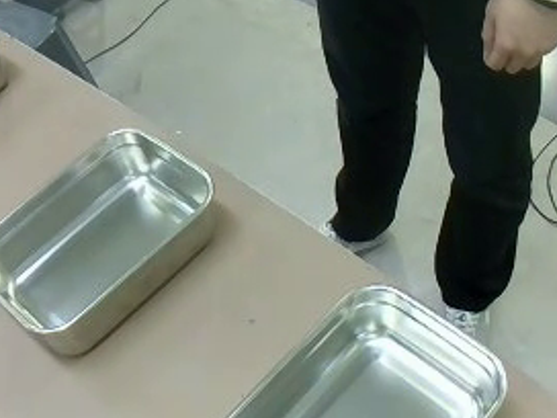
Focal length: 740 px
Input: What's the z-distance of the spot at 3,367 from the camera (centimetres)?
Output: 55.0
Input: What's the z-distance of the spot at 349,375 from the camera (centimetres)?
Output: 51.3
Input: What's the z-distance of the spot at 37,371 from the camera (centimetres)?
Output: 54.5
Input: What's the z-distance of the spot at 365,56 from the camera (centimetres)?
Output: 116.2
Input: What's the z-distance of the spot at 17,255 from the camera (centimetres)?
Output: 59.1
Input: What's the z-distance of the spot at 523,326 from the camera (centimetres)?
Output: 150.8
